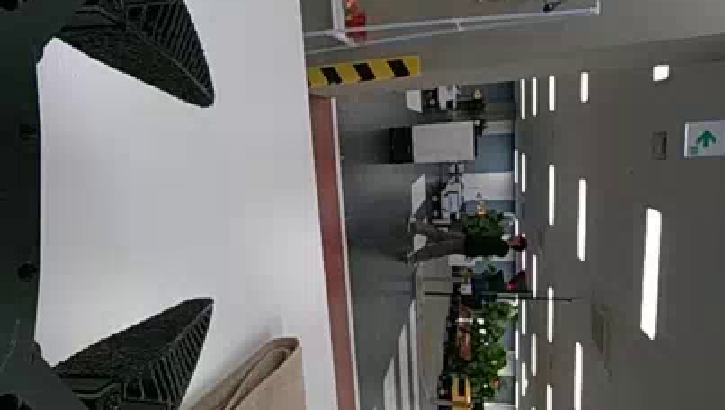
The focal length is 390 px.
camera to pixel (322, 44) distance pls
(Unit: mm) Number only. 2115
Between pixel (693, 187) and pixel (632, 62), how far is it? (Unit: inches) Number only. 60.5
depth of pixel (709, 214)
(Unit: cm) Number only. 283.8
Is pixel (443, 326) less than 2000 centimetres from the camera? Yes.
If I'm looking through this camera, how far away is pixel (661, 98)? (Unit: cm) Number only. 355.0
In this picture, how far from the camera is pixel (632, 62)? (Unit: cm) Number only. 221.0
